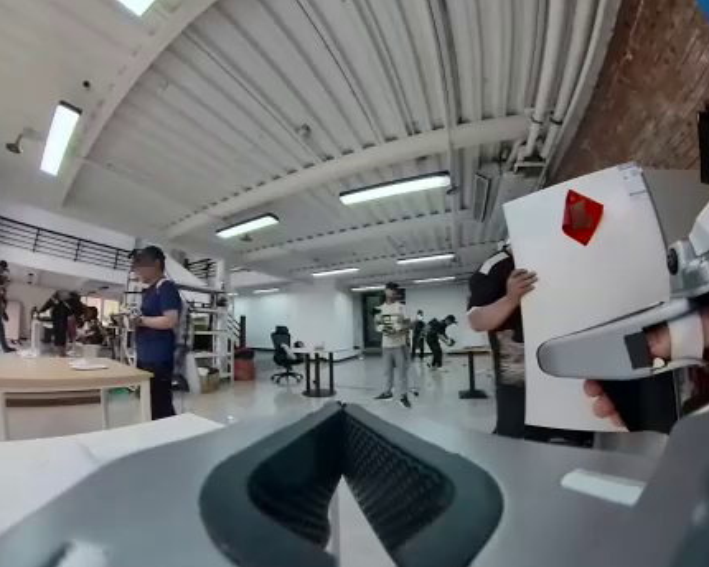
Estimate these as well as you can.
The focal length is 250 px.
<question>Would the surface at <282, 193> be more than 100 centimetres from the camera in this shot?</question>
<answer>Yes.</answer>
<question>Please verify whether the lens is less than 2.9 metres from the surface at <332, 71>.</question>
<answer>Yes.</answer>
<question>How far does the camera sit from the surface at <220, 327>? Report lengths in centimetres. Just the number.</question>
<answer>467.8</answer>
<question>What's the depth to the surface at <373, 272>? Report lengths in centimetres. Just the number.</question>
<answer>584.3</answer>
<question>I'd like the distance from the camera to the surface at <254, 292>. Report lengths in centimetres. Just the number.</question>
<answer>609.2</answer>
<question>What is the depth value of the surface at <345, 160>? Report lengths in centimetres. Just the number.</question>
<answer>251.1</answer>
